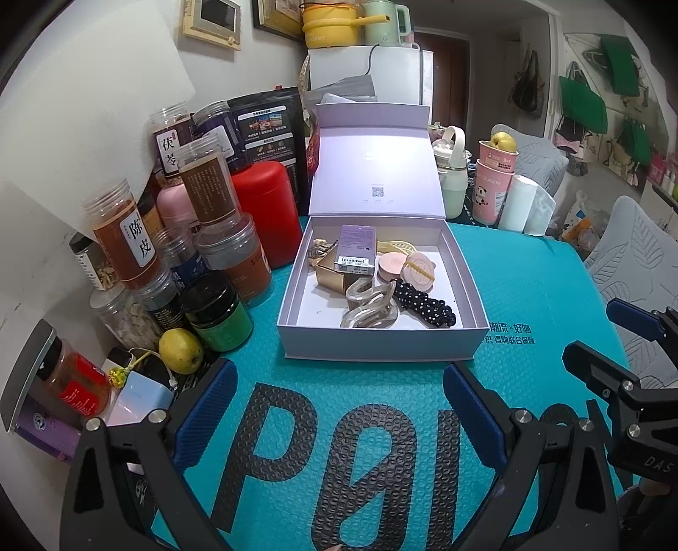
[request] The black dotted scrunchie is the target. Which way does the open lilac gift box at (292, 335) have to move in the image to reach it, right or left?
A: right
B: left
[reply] A: right
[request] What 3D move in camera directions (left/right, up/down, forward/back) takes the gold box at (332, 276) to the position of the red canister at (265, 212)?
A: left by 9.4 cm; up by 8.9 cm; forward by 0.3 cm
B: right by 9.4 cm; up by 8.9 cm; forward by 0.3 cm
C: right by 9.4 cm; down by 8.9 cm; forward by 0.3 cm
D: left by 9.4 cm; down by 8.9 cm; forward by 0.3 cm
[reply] A: left by 9.4 cm; up by 8.9 cm; forward by 0.3 cm
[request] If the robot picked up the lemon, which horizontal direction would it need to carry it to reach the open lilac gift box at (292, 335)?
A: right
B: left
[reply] A: right
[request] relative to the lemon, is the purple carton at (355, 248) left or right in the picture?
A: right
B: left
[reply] A: right
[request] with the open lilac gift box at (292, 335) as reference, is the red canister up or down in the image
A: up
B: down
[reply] A: up
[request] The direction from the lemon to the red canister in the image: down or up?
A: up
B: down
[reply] A: up
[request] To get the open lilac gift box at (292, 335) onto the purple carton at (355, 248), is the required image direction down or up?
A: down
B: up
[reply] B: up
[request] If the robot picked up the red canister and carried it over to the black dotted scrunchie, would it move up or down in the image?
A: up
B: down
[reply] B: down
